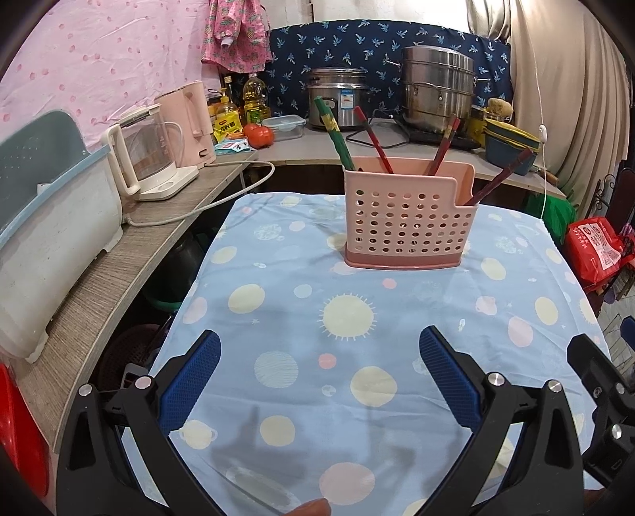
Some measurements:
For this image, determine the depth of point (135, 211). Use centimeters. 44.2 cm from the camera.
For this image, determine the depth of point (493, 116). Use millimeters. It's roughly 677 mm from the lens.
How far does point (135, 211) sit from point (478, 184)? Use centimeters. Just about 100.9 cm.
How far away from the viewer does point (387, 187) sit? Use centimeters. That's 26.7 cm.
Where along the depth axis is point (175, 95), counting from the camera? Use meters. I'd say 0.437 m.
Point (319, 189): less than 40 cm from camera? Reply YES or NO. NO
